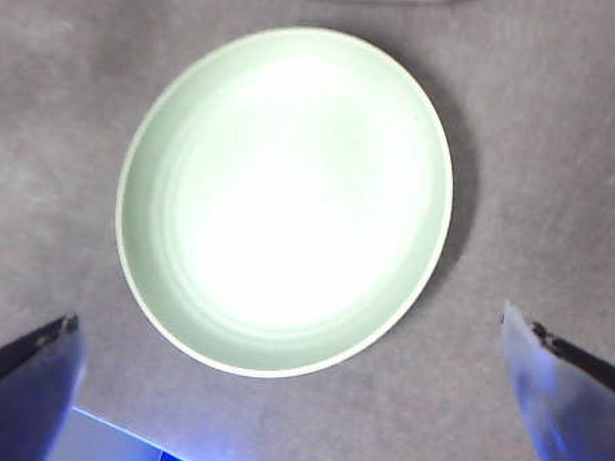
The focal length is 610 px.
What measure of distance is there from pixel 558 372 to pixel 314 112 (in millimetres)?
272

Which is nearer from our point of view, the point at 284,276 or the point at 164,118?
the point at 284,276

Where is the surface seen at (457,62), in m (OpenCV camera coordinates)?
(0.085, -0.095, 0.343)

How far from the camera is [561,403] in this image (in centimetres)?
11.1

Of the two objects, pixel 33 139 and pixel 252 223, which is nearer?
pixel 252 223

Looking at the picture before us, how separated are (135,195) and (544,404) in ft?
0.983

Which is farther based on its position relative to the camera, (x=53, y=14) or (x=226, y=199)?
(x=53, y=14)

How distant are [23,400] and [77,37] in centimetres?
38.9

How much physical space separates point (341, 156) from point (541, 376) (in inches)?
9.68

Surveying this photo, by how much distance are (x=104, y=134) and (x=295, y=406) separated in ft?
0.724

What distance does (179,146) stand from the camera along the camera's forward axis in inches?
14.81

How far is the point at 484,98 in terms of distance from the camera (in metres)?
0.334

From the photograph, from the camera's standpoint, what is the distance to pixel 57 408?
0.114 m

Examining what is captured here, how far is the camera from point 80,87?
1.393 ft

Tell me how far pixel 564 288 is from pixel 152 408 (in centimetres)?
24.0

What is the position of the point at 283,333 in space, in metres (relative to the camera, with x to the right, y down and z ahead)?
(-0.014, 0.057, 0.342)

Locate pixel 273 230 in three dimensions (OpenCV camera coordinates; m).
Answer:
(-0.020, 0.000, 0.355)

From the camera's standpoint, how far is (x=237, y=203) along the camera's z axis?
366 millimetres

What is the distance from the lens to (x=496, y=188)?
324 millimetres

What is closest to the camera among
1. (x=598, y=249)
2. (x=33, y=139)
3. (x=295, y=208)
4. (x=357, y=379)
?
(x=598, y=249)

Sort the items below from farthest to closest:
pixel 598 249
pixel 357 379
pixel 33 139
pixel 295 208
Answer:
pixel 33 139 > pixel 295 208 > pixel 357 379 > pixel 598 249

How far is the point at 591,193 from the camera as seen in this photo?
1.011 feet

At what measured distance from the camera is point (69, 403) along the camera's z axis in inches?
4.78
